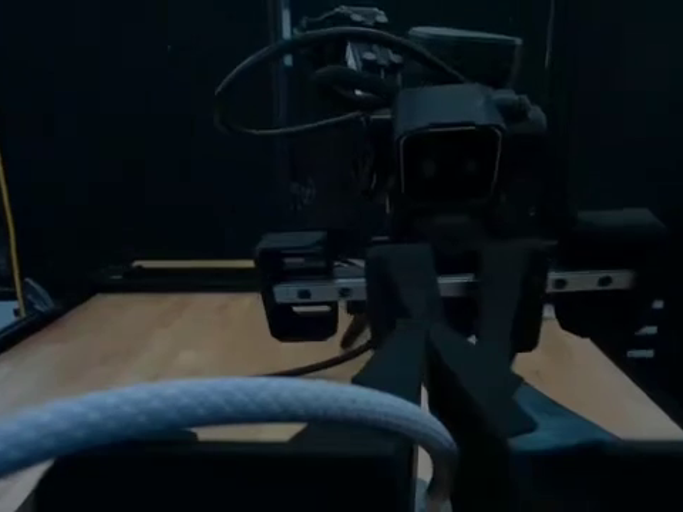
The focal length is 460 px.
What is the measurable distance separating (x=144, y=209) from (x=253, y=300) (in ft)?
2.312

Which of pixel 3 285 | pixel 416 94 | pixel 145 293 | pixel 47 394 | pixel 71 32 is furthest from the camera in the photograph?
pixel 3 285

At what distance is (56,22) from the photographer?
3.858 ft

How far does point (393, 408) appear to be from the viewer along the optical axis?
62mm

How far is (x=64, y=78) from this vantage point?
120.6cm

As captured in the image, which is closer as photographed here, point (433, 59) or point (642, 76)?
point (433, 59)

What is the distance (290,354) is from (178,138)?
2.846 ft

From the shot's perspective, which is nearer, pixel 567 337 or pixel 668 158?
pixel 567 337

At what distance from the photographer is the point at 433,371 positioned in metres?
0.088

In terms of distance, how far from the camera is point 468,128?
19.7 centimetres

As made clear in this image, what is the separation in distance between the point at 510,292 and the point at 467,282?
0.028 metres

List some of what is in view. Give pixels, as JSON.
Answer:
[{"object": "cable", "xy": [202, 413]}]

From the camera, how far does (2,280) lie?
2418mm

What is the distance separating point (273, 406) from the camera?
0.054 m

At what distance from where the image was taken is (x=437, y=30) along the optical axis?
250 millimetres

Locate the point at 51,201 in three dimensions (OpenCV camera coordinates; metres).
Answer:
(-0.774, -0.147, 1.292)

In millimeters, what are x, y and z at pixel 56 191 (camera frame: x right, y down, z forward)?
(-758, -172, 1283)
